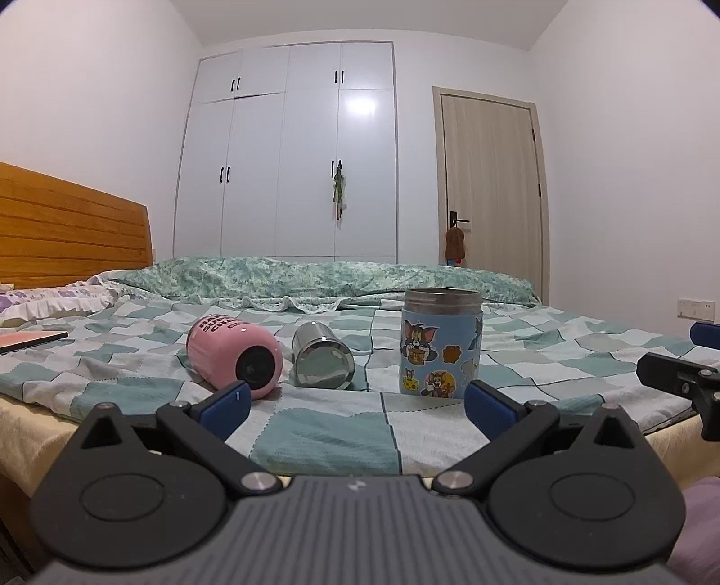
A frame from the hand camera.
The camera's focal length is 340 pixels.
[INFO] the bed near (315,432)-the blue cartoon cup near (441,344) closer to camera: The bed
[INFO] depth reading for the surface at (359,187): 7.5 ft
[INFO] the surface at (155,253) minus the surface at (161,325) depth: 4.4 ft
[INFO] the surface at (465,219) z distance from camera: 7.5 ft
